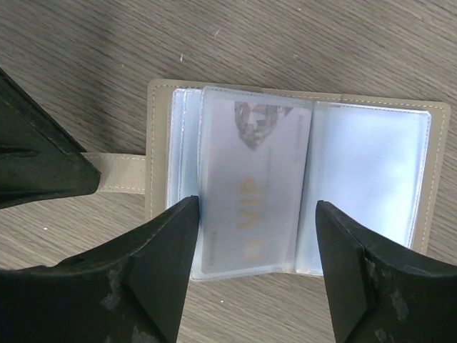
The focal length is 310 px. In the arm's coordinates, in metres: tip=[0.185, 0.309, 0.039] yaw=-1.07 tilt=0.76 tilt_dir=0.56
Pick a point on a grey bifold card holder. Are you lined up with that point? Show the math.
Grey bifold card holder: pixel (268, 150)
Spot straight below the gripper: (255, 204)
Offset right in the image ≈ 0.007 m
Offset up in the image ≈ 0.027 m
Image right, in the arm's axes = (cos(yaw), sin(yaw)) = (cos(-1.07), sin(-1.07)) = (0.480, -0.877)
Image up, in the arm's axes = (-sin(yaw), cos(yaw)) = (0.877, 0.480)
Move = offset right * image right + offset up * image up = 0.007 * (0.480, -0.877) + 0.027 * (0.877, 0.480) = (0.027, 0.007) m
Goal = tip + move = (0.185, 0.309) + (0.027, 0.007) = (0.212, 0.316) m
Distance to move = sqrt(0.027^2 + 0.007^2) = 0.028 m
Lined up (within 0.02 m)? 0.028 >= 0.02, so no
